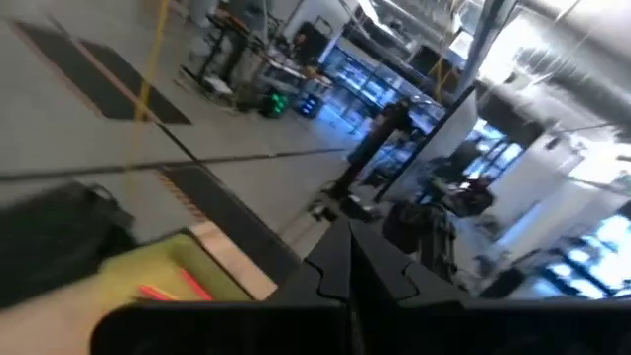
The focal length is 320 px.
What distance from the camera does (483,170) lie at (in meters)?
4.48

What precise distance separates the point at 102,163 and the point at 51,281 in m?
1.87

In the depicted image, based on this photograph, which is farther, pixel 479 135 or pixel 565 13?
pixel 479 135

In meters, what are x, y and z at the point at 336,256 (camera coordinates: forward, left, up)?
(0.077, -0.005, -0.019)

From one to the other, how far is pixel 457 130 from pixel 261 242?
1.74 m

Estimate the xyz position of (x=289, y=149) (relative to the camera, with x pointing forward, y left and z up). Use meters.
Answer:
(4.639, 0.377, 0.405)

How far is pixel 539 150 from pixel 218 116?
4212mm

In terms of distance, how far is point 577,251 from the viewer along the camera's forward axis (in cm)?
401.1

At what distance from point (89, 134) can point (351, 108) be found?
149.56 inches

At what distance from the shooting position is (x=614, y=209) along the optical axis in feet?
12.69

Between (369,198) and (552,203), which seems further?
(552,203)

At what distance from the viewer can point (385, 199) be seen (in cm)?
105.1

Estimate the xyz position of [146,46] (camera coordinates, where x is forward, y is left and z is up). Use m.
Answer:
(4.339, 2.282, 1.773)

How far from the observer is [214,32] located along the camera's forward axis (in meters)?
4.17

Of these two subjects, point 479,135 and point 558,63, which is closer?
point 558,63

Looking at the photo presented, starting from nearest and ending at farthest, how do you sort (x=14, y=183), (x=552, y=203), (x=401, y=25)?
(x=14, y=183) → (x=552, y=203) → (x=401, y=25)

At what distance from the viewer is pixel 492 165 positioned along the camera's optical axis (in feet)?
14.53

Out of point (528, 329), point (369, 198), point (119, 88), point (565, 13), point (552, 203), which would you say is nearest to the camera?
point (528, 329)

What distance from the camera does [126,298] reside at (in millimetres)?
551

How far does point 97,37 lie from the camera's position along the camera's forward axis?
359.1 centimetres

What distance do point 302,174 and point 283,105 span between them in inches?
64.94

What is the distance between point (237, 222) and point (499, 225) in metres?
3.79

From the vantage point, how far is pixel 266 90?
493.2cm
